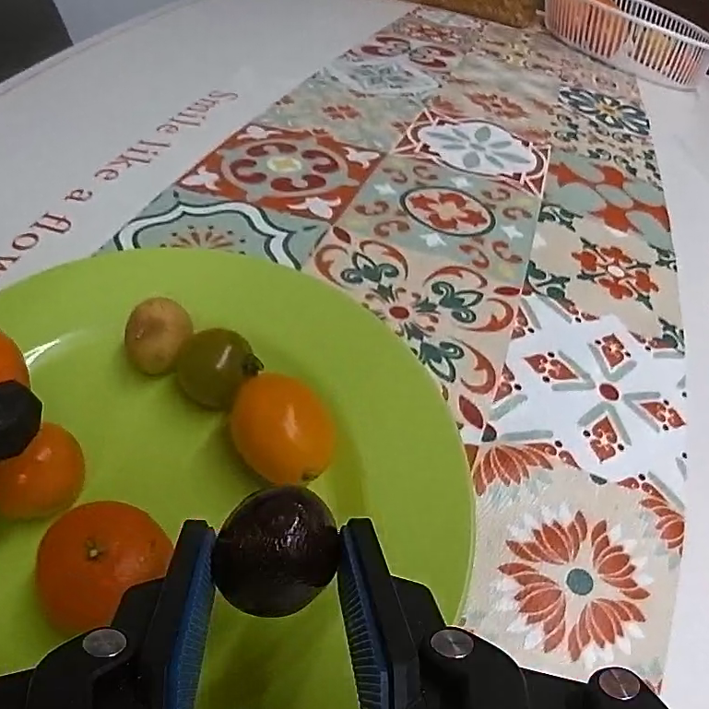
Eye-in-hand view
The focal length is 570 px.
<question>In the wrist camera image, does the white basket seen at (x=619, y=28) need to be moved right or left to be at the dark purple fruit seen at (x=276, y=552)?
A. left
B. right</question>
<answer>A. left</answer>
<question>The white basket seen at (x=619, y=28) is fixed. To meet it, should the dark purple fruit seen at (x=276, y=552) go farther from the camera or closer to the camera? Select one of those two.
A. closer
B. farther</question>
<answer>B. farther</answer>
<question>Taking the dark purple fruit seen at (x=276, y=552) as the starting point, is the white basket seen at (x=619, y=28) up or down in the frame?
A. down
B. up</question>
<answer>B. up</answer>
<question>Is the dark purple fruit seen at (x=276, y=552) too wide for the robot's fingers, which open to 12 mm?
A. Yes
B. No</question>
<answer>A. Yes</answer>
